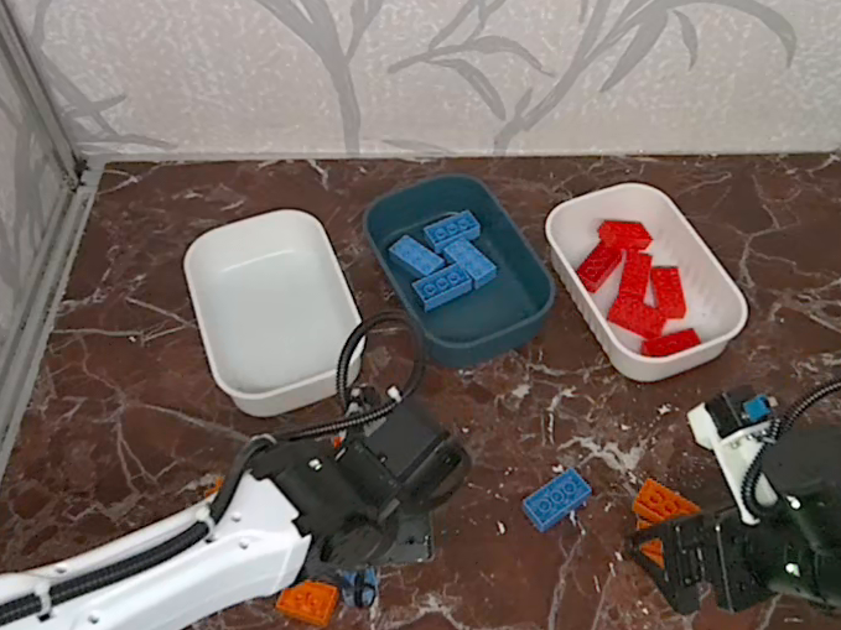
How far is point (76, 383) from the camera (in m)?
1.016
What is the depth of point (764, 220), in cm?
117.2
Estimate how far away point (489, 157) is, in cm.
124.0
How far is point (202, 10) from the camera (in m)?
1.093
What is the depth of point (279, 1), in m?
1.084
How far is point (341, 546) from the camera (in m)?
0.590
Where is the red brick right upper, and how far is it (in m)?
(670, 296), 1.070 m
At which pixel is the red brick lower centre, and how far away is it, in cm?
(631, 310), 105.5 cm
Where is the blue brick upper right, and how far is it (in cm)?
(409, 249), 110.6 cm
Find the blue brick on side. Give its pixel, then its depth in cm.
(461, 225), 112.8 cm
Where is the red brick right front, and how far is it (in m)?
(600, 264), 1.095 m
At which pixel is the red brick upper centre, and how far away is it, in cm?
(613, 238), 109.6 cm
